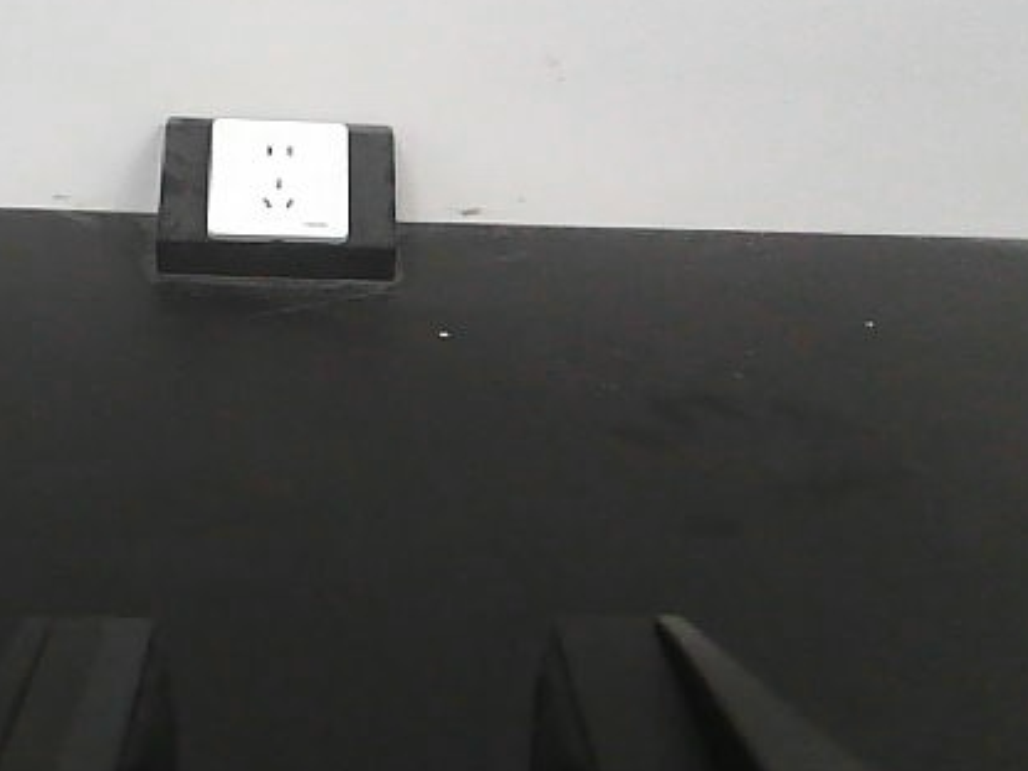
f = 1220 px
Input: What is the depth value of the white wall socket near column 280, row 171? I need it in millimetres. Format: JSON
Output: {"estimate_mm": 762}
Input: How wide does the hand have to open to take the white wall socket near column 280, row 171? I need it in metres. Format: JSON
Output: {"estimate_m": 0.086}
